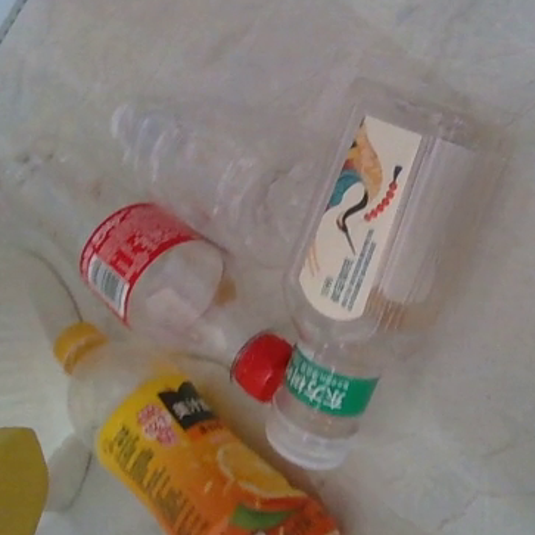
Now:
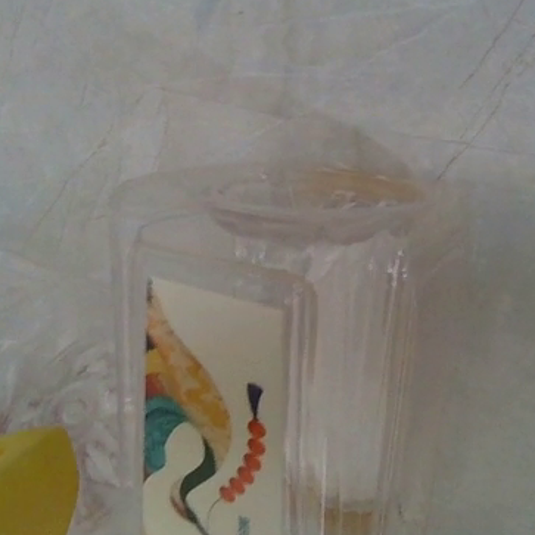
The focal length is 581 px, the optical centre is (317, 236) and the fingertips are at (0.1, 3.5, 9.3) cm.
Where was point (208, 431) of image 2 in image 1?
[369, 186]
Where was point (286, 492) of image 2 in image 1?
[398, 216]
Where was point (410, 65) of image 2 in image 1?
[503, 70]
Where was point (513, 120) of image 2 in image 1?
out of view
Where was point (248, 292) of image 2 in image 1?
[408, 127]
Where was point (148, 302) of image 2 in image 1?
[360, 126]
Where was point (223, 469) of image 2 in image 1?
[369, 205]
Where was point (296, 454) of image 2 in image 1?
[407, 199]
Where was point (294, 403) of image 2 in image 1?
[413, 176]
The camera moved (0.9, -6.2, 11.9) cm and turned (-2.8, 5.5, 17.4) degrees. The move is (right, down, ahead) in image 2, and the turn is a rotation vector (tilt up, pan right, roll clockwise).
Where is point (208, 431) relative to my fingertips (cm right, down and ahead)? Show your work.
Same point in image 1: (369, 186)
Lens distortion: small
With the camera's turn undone = (369, 186) rotated by (2.8, -5.5, -17.4) degrees = (292, 153)
Disparity in y = 153 − 431 = -278 px
Pixels from centre = 153 − 236 = -83 px
Depth = (focal length × move down − pixels from centre × move ahead) ÷ disparity = (581 × (-6.2) − (-83) × 11.9) ÷ (-278) = (-3602.2 − (-987.7)) ÷ (-278) = -2614.5 ÷ (-278) = 9.4 cm
Right of the camera = (x − centre x) × depth ÷ focal length = (208 − 317) × 9.4 ÷ 581 = -1.8 cm
Down from the camera = (y − centre y) × depth ÷ focal length = (431 − 236) × 9.4 ÷ 581 = 3.2 cm
From the fingertips = (right, down, depth) − fingertips = (-1.8, 3.2, 9.4) − (0.1, 3.5, 9.3) = (-1.9, -0.3, 0.1) cm
Between the fingers? yes
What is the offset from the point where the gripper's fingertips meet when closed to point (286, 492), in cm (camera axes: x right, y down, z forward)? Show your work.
Same point in image 1: (398, 216)
Lens distortion: small
With the camera's turn undone = (398, 216) rotated by (2.8, -5.5, -17.4) degrees = (329, 173)
Disparity in y = 173 − 492 = -319 px
Pixels from centre = 173 − 236 = -63 px
Depth = (focal length × move down − pixels from centre × move ahead) ÷ disparity = (581 × (-6.2) − (-63) × 11.9) ÷ (-319) = (-3602.2 − (-749.7)) ÷ (-319) = -2852.5 ÷ (-319) = 8.9 cm
Right of the camera = (x − centre x) × depth ÷ focal length = (286 − 317) × 8.9 ÷ 581 = -0.5 cm
Down from the camera = (y − centre y) × depth ÷ focal length = (492 − 236) × 8.9 ÷ 581 = 3.9 cm
From the fingertips = (right, down, depth) − fingertips = (-0.5, 3.9, 8.9) − (0.1, 3.5, 9.3) = (-0.6, 0.4, -0.4) cm
Between the fingers? yes
